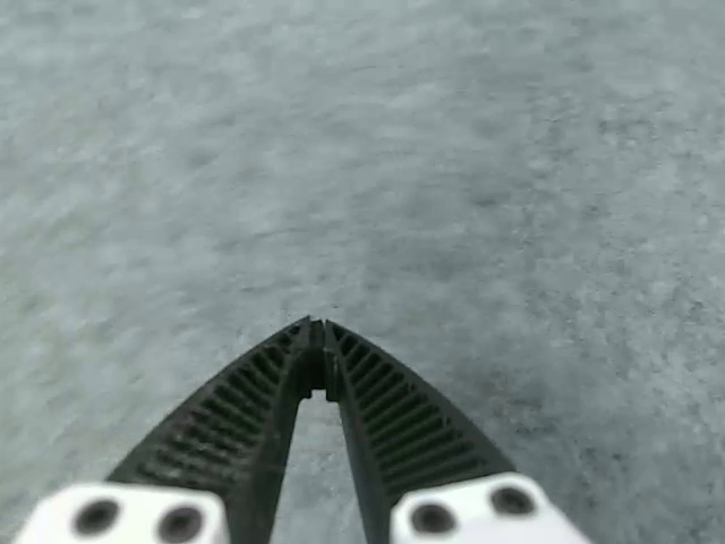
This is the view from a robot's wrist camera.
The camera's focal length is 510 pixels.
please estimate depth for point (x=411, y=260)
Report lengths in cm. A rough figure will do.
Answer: Approximately 18 cm.
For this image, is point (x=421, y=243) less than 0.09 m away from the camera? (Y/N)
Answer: N
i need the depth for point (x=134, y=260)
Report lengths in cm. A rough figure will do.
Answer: 18 cm.
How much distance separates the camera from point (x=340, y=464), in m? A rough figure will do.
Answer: The camera is 0.17 m from point (x=340, y=464).
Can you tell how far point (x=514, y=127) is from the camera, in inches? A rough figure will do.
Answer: Somewhere near 8 in.
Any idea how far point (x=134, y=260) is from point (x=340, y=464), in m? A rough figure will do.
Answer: Estimated: 0.10 m.
